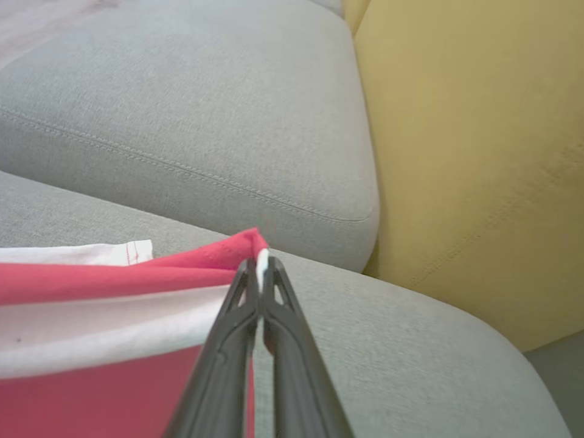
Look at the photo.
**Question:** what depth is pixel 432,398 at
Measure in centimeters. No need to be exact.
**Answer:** 22 cm

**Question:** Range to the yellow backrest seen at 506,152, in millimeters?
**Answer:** 337 mm

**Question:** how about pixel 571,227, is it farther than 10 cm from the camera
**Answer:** yes

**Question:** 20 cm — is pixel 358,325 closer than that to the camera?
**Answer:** no

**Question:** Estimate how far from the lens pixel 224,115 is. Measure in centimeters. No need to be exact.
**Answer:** 39 cm

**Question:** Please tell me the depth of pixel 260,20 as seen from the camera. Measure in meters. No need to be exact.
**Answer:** 0.71 m

